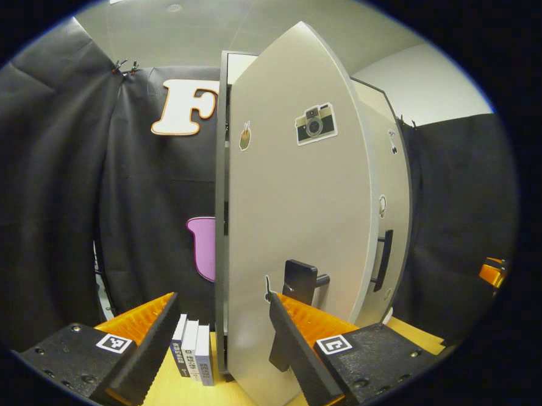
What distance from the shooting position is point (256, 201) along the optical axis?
0.846ft

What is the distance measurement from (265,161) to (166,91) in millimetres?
679

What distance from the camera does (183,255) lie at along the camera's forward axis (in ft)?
2.07

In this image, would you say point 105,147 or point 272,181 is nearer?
point 272,181

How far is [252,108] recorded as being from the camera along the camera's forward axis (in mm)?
268

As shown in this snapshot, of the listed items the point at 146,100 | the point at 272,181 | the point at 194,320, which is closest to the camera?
the point at 272,181

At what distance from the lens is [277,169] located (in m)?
0.22

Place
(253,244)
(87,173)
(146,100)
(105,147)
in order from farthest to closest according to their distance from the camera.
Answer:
(146,100) > (105,147) > (87,173) > (253,244)

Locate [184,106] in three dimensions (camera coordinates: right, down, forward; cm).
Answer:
(-30.0, -42.0, 59.7)

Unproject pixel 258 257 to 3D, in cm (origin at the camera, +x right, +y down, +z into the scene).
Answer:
(-1.5, 8.2, 24.9)

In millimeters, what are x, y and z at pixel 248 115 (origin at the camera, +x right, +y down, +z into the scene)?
(-29, -158, 279)

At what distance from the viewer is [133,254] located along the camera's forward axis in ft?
1.79

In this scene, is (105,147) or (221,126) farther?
(105,147)

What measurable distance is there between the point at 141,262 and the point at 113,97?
75.4 centimetres

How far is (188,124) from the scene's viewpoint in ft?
1.98

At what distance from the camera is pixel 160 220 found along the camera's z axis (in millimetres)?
599

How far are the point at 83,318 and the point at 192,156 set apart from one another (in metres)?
0.74

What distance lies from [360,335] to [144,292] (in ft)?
2.57

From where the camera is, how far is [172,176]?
0.61m

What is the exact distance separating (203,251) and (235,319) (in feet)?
1.30

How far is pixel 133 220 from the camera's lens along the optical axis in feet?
1.82

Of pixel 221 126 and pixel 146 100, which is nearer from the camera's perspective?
pixel 221 126

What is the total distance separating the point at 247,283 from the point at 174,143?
59.1 cm
